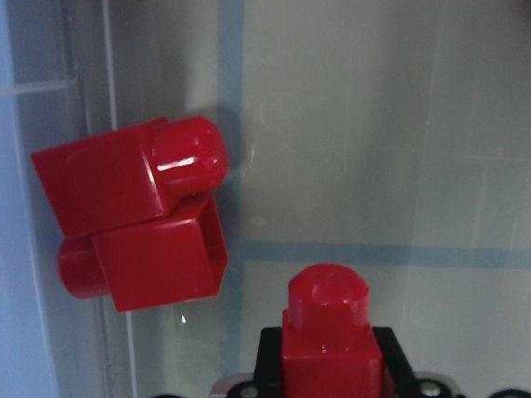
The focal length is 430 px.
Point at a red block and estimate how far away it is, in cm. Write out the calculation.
Pixel: (332, 365)
Opposite edges: (282, 342), (376, 342)
Apparent size = 376 - 282 = 94 px
Actual size ≈ 3.0 cm
Depth = focal length × actual size / apparent size = 430 × 3.0 / 94 = 13.7 cm
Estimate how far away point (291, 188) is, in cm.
18.3
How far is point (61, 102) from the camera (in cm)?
16.0
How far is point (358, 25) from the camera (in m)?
0.165
